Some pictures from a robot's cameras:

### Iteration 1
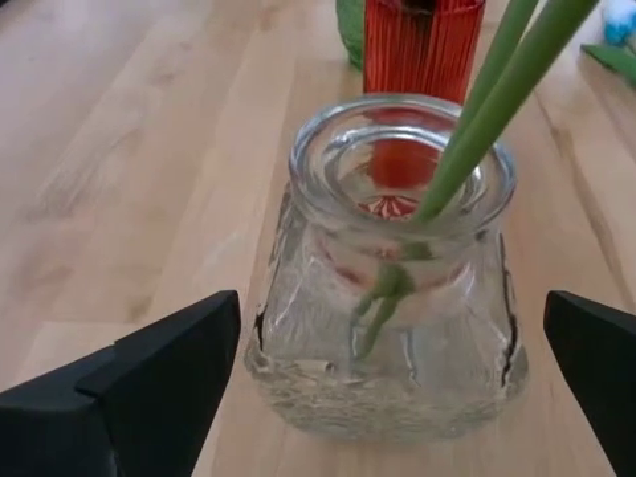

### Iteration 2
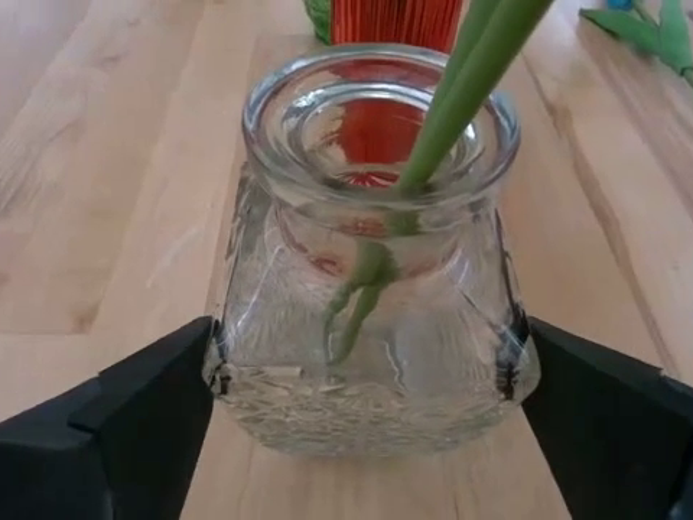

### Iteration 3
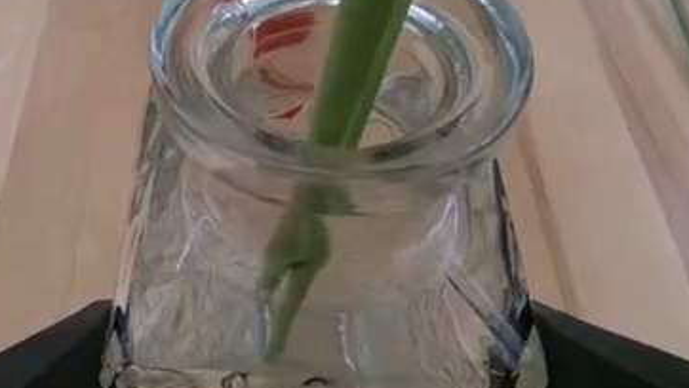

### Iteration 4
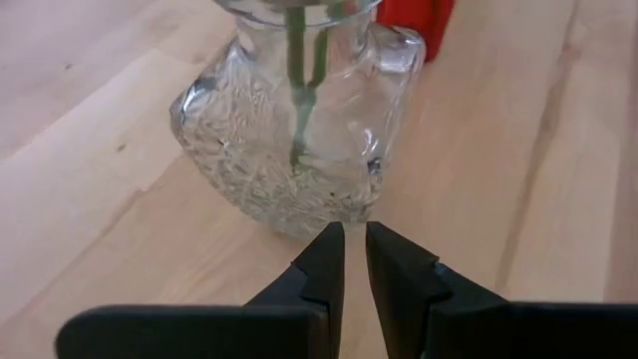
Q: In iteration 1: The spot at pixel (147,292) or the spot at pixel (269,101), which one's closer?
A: the spot at pixel (147,292)
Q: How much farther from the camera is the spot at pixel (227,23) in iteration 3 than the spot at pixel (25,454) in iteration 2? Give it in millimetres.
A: 46 millimeters
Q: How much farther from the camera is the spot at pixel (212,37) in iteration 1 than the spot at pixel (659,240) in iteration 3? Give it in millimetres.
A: 178 millimeters
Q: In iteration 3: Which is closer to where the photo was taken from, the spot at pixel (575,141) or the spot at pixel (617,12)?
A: the spot at pixel (575,141)
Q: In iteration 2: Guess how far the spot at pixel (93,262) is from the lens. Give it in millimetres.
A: about 222 millimeters
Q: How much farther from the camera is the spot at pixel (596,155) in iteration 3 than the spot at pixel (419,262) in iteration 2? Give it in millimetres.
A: 162 millimeters
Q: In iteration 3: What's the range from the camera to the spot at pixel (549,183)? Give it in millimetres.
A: about 246 millimeters
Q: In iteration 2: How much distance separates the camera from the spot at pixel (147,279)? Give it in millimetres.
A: about 217 millimeters
